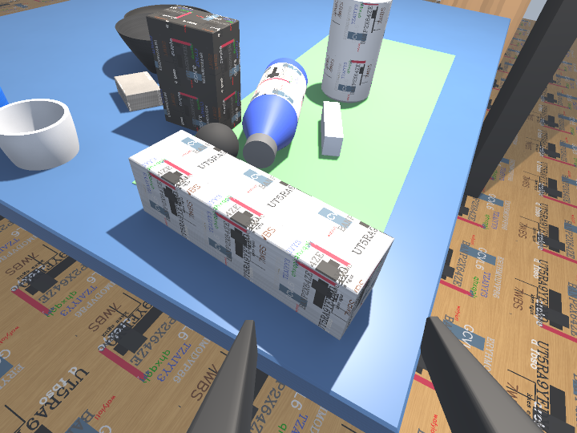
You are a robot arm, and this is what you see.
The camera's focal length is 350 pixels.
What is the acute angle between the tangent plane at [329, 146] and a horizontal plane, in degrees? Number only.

90

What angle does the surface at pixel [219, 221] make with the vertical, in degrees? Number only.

0

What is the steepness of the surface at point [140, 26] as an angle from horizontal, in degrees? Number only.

65

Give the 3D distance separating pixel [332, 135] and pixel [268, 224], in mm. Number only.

173

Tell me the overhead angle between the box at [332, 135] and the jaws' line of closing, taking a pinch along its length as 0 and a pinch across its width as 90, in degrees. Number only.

87

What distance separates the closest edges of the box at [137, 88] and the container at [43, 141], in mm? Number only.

70

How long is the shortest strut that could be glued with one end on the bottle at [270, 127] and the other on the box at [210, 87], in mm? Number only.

13

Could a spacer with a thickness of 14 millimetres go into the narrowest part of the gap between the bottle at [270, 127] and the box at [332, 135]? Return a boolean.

True

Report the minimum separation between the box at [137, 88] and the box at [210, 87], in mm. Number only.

27

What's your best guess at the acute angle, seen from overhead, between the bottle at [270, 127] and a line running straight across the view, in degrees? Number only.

82

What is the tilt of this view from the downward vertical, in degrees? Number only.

45

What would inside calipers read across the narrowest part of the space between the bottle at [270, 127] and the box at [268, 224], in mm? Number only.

38

